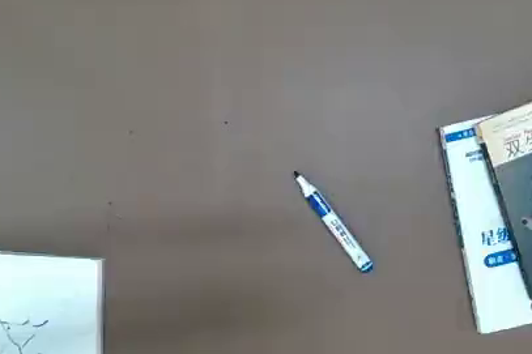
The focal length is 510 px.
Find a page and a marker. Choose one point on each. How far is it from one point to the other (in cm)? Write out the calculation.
Page: pixel (33, 307), depth ≈ 55.5 cm
Marker: pixel (318, 201), depth ≈ 54.9 cm
Gap across the image ≈ 33.5 cm
Depth gap = 55.5 - 54.9 = 0.6 cm
Straight-line distance = √(gap across the image² + depth gap²) = √(33.5² + 0.6²) = 33.5 cm
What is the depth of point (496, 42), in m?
0.54
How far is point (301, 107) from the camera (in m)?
0.54
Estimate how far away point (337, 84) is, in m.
0.54
